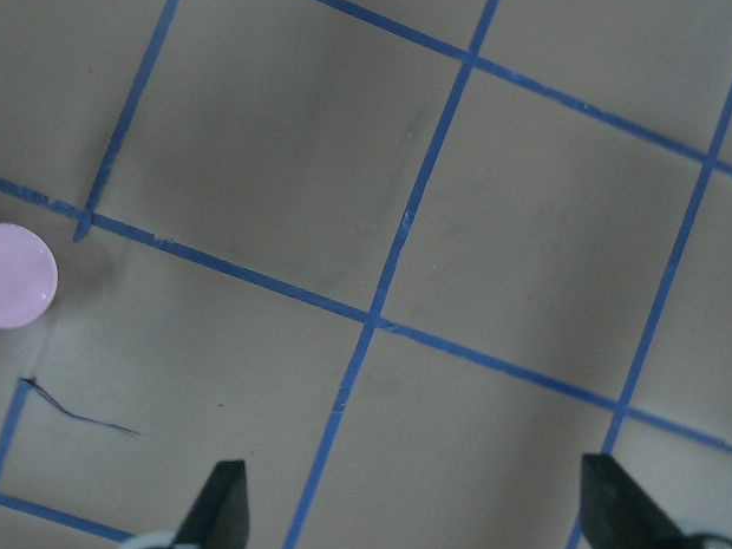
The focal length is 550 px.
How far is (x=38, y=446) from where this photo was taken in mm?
448

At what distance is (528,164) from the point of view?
0.476 m

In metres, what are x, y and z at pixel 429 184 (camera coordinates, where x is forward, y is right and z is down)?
(0.469, 0.054, -0.077)

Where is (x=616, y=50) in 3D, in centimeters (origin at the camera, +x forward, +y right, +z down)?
(47.9, 22.0, -19.7)

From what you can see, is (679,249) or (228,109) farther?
(679,249)

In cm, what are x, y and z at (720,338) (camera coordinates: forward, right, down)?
(49.7, 32.3, 5.8)

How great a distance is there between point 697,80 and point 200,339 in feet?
1.610

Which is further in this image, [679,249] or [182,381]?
[679,249]

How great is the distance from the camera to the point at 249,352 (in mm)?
461

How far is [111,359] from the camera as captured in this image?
1.479 ft

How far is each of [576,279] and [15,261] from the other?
1.448ft

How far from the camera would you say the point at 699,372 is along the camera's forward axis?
49.6 cm

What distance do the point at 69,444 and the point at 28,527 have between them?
0.076m

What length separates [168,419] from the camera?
1.498 feet

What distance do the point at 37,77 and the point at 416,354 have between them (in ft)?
1.256

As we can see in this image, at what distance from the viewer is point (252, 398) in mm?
462

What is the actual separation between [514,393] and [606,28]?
0.330 metres

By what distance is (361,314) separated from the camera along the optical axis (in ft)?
1.534

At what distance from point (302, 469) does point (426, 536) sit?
124mm

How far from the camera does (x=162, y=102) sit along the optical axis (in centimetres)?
44.7

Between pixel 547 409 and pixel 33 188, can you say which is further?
pixel 547 409
